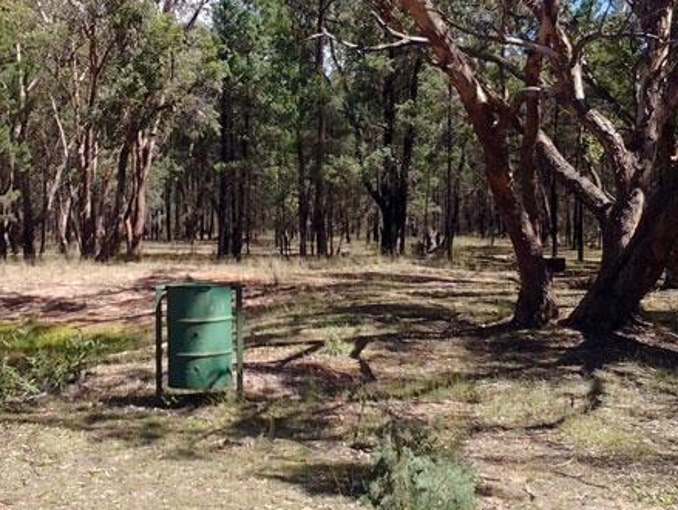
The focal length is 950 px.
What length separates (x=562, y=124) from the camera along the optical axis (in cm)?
3715

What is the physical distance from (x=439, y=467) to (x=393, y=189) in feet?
97.4

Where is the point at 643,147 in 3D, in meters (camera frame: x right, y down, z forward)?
(4.29, -1.53, 13.83)

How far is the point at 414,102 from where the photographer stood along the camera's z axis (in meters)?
33.5

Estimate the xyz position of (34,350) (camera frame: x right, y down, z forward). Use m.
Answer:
(-4.44, 1.39, 13.69)

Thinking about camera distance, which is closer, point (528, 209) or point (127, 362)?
point (127, 362)

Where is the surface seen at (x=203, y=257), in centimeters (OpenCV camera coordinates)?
(-474, 8, 3298)

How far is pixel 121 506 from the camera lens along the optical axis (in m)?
5.87

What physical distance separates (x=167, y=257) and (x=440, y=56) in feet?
74.2

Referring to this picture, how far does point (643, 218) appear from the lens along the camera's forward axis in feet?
41.0

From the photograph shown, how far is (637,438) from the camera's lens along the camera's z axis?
8017mm

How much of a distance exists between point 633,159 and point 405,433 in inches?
310

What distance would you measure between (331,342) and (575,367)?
2902 millimetres

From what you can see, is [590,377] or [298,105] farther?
[298,105]

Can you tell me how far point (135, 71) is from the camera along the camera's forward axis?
27.4 m

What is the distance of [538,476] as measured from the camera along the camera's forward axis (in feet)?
22.5

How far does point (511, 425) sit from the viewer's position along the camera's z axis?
8328 mm

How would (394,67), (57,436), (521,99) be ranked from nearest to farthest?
1. (57,436)
2. (521,99)
3. (394,67)

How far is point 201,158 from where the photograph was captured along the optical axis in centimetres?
4752

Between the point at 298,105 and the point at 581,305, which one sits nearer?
the point at 581,305

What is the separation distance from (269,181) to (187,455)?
31.3m

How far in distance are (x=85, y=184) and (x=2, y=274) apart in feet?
26.7

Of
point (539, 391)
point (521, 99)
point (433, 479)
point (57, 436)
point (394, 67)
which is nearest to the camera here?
point (433, 479)
